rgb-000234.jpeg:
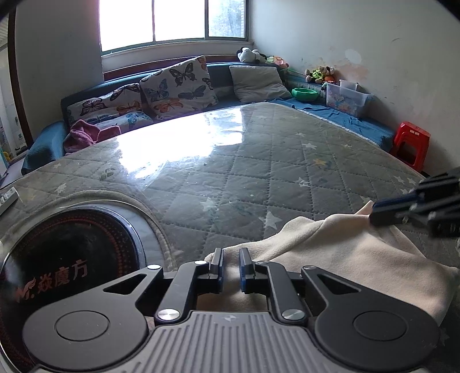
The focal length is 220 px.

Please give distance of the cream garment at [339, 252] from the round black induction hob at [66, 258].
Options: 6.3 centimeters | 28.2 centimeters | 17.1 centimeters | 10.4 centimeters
28.2 centimeters
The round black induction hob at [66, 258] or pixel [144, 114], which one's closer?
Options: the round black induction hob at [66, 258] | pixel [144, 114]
the round black induction hob at [66, 258]
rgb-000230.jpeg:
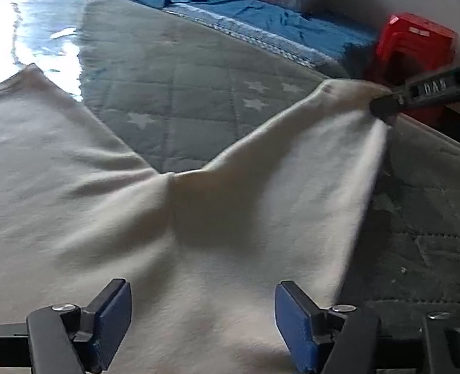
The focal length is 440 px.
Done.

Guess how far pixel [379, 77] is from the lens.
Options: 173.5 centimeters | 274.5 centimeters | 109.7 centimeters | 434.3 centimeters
173.5 centimeters
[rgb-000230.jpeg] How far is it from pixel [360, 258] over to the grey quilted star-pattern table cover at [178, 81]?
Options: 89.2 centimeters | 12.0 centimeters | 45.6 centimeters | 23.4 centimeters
23.4 centimeters
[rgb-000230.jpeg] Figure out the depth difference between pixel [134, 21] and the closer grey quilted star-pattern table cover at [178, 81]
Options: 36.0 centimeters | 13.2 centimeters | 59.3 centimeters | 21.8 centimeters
13.2 centimeters
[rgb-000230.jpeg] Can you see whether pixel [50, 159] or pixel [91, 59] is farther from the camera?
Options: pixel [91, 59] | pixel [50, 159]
pixel [91, 59]
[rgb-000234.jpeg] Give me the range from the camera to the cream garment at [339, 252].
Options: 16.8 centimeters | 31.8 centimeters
16.8 centimeters
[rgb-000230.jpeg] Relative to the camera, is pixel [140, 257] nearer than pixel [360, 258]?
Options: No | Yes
Yes
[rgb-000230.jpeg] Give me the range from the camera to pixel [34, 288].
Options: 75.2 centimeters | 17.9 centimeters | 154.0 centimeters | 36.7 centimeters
17.9 centimeters
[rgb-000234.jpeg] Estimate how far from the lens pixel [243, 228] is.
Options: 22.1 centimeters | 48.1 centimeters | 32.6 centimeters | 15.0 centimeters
22.1 centimeters
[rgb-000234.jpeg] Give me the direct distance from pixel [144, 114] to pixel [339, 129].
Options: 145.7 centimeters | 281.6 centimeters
145.7 centimeters
